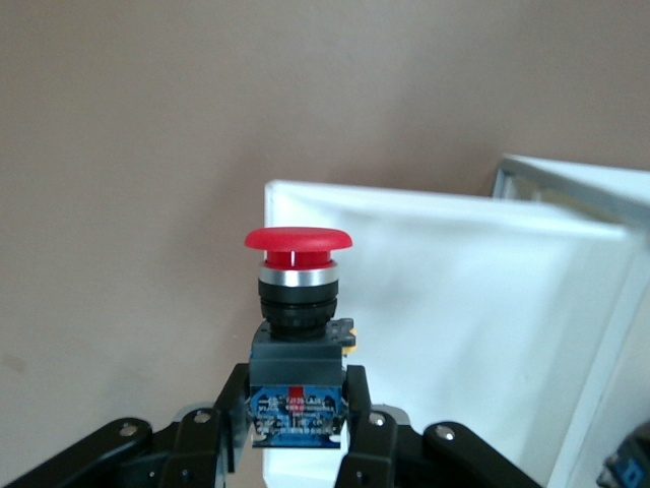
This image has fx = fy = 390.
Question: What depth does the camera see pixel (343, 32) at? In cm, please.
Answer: About 35.0cm.

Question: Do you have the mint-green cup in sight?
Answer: No.

